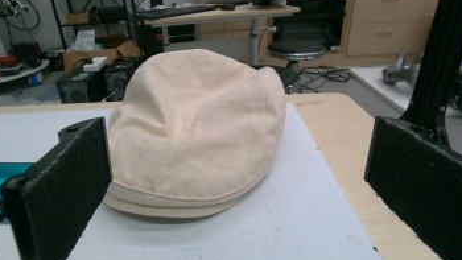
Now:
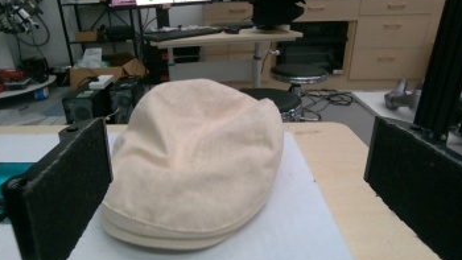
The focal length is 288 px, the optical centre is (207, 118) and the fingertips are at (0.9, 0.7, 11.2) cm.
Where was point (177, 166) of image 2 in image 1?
[176, 136]
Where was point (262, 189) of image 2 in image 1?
[265, 156]
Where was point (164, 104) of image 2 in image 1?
[160, 75]
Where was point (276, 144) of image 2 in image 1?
[279, 111]
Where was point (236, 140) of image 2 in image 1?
[237, 108]
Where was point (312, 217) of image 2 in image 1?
[317, 183]
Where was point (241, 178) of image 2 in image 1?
[243, 145]
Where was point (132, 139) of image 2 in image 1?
[128, 110]
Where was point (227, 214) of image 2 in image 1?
[230, 181]
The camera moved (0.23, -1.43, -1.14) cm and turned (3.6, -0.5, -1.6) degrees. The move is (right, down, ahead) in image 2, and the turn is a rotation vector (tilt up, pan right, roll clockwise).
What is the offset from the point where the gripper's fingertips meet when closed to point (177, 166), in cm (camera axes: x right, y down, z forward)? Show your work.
In image 1: (176, 136)
Lens distortion: small
Without the rotation = (176, 136) rotated by (-3.6, 0.5, 1.6) degrees = (178, 153)
Parallax in y = 153 - 166 = -13 px
Pixels from centre = 153 - 118 = 35 px
Depth = (focal length · move down - pixels from centre · move ahead) / parallax = (288 · (-1.43) - 35 · (-1.14)) / (-13) = (-411.84 - (-39.9)) / (-13) = -371.94 / (-13) = 28.6 cm
Right of the camera = (x - centre x) · depth / focal length = (177 - 207) · 28.6 / 288 = -3.0 cm
Down from the camera = (y - centre y) · depth / focal length = (166 - 118) · 28.6 / 288 = 4.8 cm
From the fingertips = (right, down, depth) - fingertips = (-3.0, 4.8, 28.6) - (0.9, 0.7, 11.2) = (-3.9, 4.1, 17.4) cm
Is that point where the fingertips would close? no
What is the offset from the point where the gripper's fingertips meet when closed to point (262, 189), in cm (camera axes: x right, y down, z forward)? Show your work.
In image 1: (265, 156)
Lens distortion: small
Without the rotation = (265, 156) rotated by (-3.6, 0.5, 1.6) degrees = (267, 176)
Parallax in y = 176 - 189 = -13 px
Pixels from centre = 176 - 118 = 58 px
Depth = (focal length · move down - pixels from centre · move ahead) / parallax = (288 · (-1.43) - 58 · (-1.14)) / (-13) = (-411.84 - (-66.12)) / (-13) = -345.72 / (-13) = 26.6 cm
Right of the camera = (x - centre x) · depth / focal length = (262 - 207) · 26.6 / 288 = 5.1 cm
Down from the camera = (y - centre y) · depth / focal length = (189 - 118) · 26.6 / 288 = 6.6 cm
From the fingertips = (right, down, depth) - fingertips = (5.1, 6.6, 26.6) - (0.9, 0.7, 11.2) = (4.2, 5.9, 15.4) cm
Is that point where the fingertips would close? no
